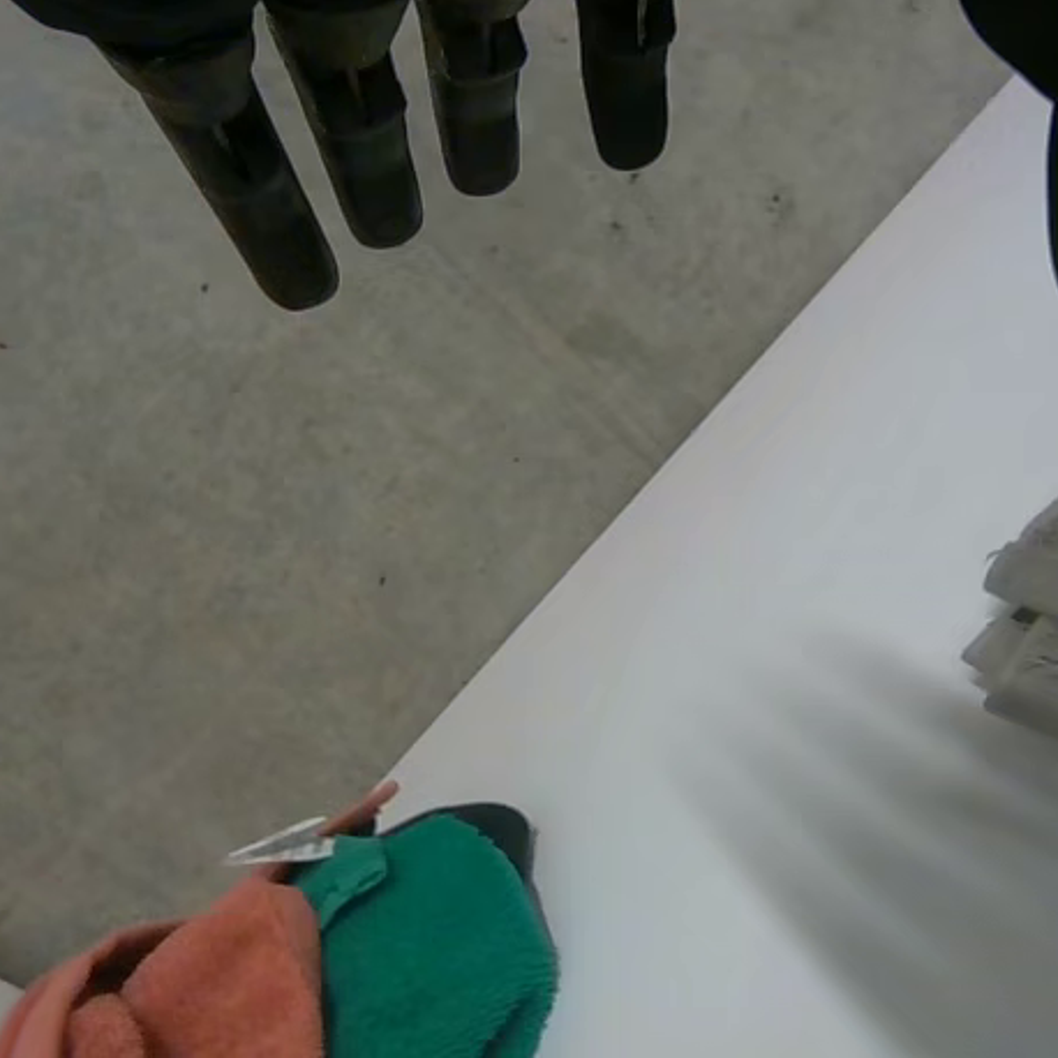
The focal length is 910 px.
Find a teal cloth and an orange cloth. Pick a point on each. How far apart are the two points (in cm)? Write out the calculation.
Teal cloth: pixel (435, 948), depth ~ 33.9 cm
Orange cloth: pixel (220, 982), depth ~ 31.8 cm
Gap in the image plane ~ 7.1 cm
Depth gap = 33.9 - 31.8 = 2.1 cm
Total distance = sqrt(gap in the image plane**2 + depth gap**2) = sqrt(7.1**2 + 2.1**2) = 7.4 cm
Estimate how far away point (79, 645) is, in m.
0.599
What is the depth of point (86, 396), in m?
0.580
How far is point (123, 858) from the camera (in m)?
0.626
